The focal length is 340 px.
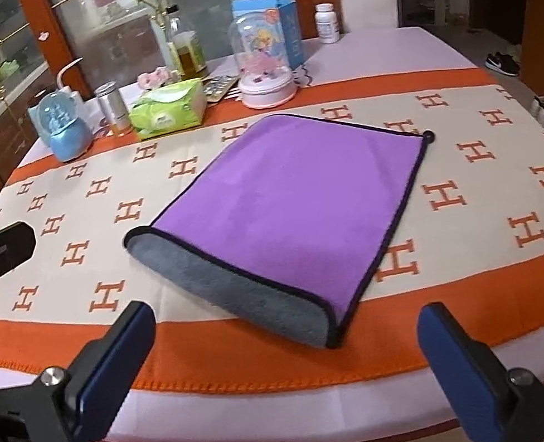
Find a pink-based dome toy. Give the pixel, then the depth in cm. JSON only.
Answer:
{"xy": [266, 64], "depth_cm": 56.6}

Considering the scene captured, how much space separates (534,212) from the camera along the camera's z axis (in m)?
0.333

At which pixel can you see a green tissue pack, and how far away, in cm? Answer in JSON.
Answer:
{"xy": [168, 109], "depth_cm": 58.0}

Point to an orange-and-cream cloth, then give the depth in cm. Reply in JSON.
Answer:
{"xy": [480, 193], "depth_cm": 37.5}

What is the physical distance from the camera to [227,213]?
1.438 feet

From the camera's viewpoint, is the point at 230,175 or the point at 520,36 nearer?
the point at 230,175

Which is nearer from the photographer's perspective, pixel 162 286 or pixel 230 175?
pixel 162 286

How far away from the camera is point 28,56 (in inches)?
32.56

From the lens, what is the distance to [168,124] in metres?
0.599

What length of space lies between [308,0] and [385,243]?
0.732 meters

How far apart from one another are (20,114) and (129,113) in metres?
0.766

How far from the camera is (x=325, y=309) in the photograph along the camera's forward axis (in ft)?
0.990

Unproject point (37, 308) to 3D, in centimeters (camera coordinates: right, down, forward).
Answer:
(-34.6, 13.1, 40.3)

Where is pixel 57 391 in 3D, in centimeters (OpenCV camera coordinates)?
(-5.6, 4.4, 6.7)

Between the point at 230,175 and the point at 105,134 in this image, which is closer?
the point at 230,175

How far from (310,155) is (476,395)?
1.423ft

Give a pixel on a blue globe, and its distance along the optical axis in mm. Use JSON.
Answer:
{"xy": [62, 131], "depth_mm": 615}

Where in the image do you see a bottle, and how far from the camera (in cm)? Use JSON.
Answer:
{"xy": [185, 48], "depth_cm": 70.5}

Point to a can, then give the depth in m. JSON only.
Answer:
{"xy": [112, 106], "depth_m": 0.625}

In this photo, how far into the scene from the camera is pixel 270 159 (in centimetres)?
49.2

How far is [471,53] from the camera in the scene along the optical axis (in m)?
2.155

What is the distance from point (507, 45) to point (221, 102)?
115.65 inches

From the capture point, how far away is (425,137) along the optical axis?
1.465ft
